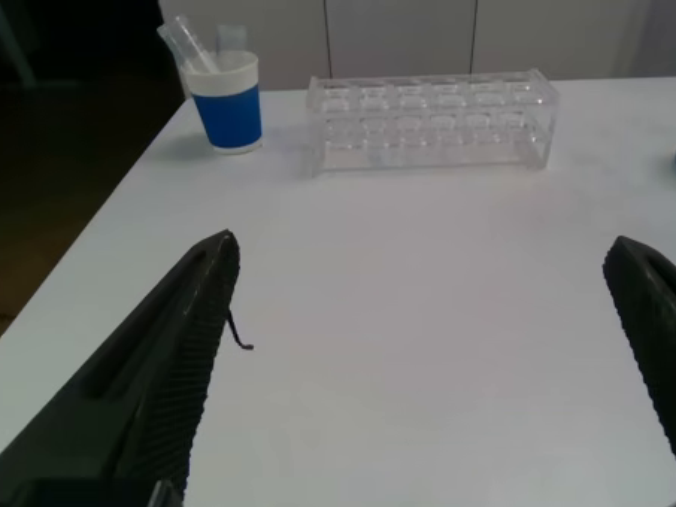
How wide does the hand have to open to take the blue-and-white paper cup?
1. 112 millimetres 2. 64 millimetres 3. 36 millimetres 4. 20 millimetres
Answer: 2.
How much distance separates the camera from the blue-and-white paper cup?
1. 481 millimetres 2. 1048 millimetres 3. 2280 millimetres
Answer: 1.
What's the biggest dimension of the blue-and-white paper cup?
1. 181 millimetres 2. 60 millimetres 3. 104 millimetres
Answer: 3.
